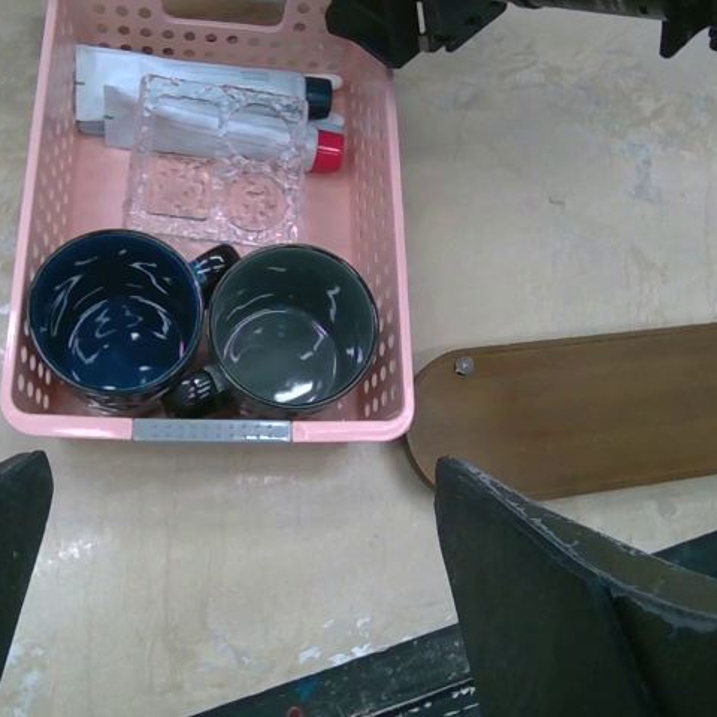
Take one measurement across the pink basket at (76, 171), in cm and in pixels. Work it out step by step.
Physical size: about 20.9 cm
Edge pixels: (21, 219), (402, 222)
Apparent size = sqrt((402 - 21)^2 + (222 - 219)^2) = 381 px
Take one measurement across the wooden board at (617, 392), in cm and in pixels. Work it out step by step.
Physical size: about 9.8 cm
Edge pixels: (612, 335), (627, 485)
Apparent size = sqrt((627 - 612)^2 + (485 - 335)^2) = 151 px
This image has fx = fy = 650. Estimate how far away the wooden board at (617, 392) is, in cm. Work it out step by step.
Distance = focal length * physical size / apparent size = 650 * 9.8 / 151 = 42.2 cm
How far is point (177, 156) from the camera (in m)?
0.441
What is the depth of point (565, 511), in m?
0.420
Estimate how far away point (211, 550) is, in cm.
38.7
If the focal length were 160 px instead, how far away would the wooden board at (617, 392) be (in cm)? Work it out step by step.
Distance = focal length * physical size / apparent size = 160 * 9.8 / 151 = 10.4 cm
